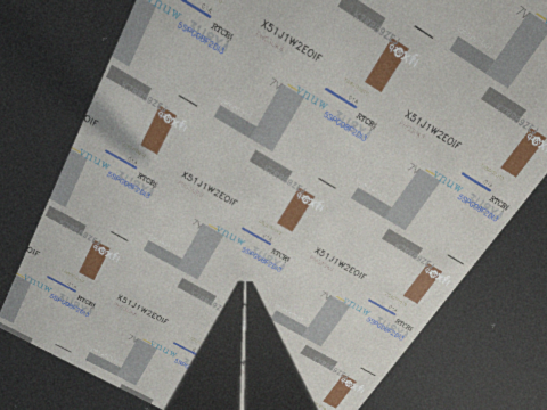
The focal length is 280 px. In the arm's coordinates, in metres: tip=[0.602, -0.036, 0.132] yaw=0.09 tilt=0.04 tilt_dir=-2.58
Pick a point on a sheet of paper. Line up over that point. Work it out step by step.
Sheet of paper: at (300, 177)
Where the gripper would land: (248, 252)
Offset right in the image ≈ 0.025 m
Offset up in the image ≈ 0.041 m
Image right, in the arm's axes = (cos(yaw), sin(yaw)) = (cos(0.09), sin(0.09)) = (0.996, 0.090)
Image up, in the arm's axes = (-sin(yaw), cos(yaw)) = (-0.090, 0.996)
Move = offset right × image right + offset up × image up = 0.025 × (0.996, 0.090) + 0.041 × (-0.090, 0.996) = (0.021, 0.043) m
Goal = tip + move = (0.602, -0.036) + (0.021, 0.043) = (0.623, 0.007) m
Distance to move = √(0.021² + 0.043²) = 0.048 m
Lined up before the move (within 0.02 m)? 0.048 ≥ 0.02, so no
